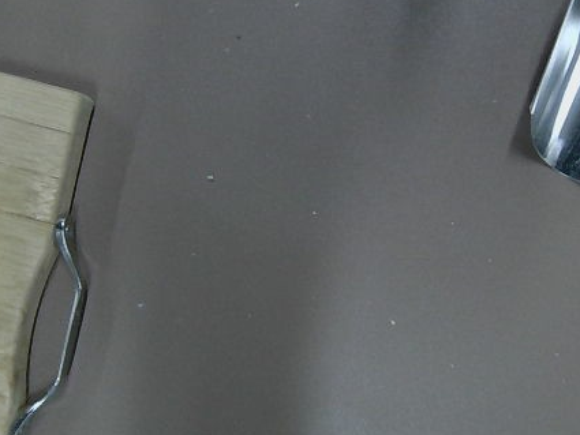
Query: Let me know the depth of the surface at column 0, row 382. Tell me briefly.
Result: The depth is 32.3cm.
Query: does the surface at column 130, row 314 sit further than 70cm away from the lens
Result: Nope
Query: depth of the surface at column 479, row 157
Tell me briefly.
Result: It's roughly 31.0cm from the lens.
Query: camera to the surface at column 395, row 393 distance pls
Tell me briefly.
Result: About 31.7cm from the camera.
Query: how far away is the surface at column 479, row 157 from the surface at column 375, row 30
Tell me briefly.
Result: That's roughly 8.2cm.
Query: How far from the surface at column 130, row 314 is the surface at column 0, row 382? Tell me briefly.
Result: Around 6.9cm.
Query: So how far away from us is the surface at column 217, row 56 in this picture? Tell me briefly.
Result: Maybe 32.5cm.
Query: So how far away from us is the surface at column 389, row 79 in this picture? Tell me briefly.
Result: It's about 31.5cm away.
